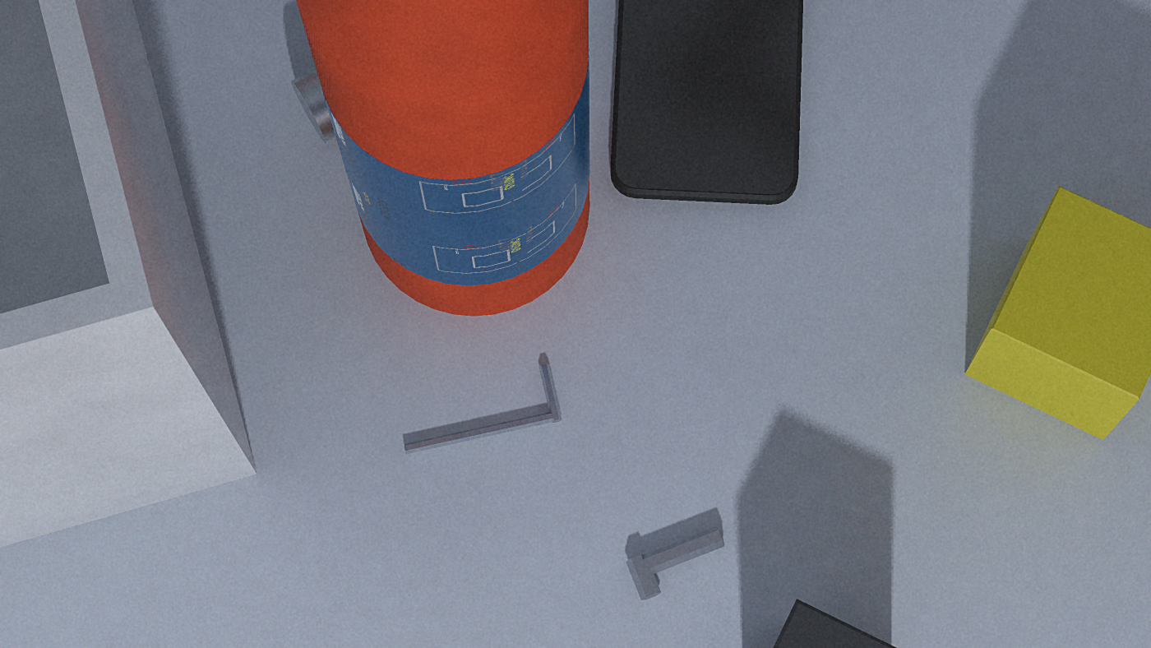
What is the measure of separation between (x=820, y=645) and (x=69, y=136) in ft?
1.156

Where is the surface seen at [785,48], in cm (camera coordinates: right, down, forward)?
(8.2, -10.7, 93.8)

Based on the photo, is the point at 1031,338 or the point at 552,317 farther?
the point at 552,317

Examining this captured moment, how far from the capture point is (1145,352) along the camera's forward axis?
846 millimetres

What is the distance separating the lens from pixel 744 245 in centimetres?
92.4

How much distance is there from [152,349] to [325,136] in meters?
0.214

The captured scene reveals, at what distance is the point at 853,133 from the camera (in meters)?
0.937

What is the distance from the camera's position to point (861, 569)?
2.918ft

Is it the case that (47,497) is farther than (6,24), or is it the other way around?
(6,24)

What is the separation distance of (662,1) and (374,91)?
0.261m

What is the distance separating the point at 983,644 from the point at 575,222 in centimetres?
21.5

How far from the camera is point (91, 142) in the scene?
704 mm

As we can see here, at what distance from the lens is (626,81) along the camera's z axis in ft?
3.066

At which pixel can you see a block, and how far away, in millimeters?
(1074,317), 850 millimeters

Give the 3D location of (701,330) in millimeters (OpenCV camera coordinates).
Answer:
(48, 3, 915)

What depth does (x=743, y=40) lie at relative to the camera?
3.080 feet

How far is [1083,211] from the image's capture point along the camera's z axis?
86.1 centimetres
